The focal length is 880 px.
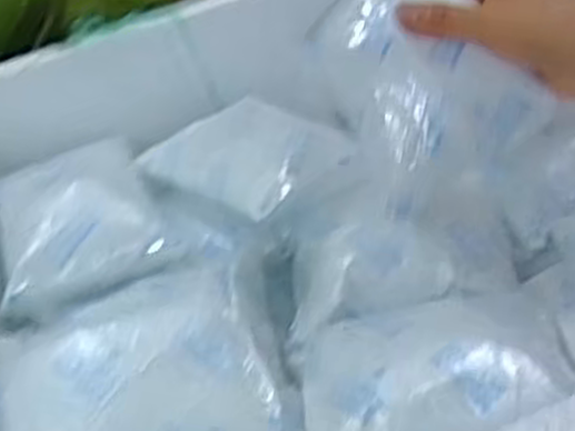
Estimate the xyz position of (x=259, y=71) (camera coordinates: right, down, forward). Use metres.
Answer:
(-0.022, -0.113, 0.696)

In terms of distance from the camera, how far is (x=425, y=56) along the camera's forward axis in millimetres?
518

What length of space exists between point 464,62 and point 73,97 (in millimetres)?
312

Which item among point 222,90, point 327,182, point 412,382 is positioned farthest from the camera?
point 222,90

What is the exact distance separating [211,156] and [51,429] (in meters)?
0.229

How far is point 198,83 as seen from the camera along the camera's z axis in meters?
0.695

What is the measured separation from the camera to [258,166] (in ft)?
1.946

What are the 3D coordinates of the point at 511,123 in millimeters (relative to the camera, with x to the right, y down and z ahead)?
(133, -55, 516)

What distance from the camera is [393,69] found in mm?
523

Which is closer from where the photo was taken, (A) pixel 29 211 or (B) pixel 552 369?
(B) pixel 552 369

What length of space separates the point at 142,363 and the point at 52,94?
0.281 meters

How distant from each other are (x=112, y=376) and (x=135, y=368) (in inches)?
0.49

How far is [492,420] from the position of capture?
0.437 m

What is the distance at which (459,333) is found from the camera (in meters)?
0.479

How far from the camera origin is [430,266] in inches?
22.11

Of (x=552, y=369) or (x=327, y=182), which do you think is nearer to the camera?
(x=552, y=369)

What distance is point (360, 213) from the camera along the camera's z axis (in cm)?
58.0

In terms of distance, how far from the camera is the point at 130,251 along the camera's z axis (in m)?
0.580

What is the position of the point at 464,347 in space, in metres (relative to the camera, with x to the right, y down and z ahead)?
(0.094, 0.071, 0.466)

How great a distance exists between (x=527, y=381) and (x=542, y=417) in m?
0.050

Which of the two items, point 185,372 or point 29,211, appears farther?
point 29,211

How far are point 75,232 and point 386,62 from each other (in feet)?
0.743

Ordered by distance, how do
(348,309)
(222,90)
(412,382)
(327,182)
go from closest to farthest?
(412,382) < (348,309) < (327,182) < (222,90)
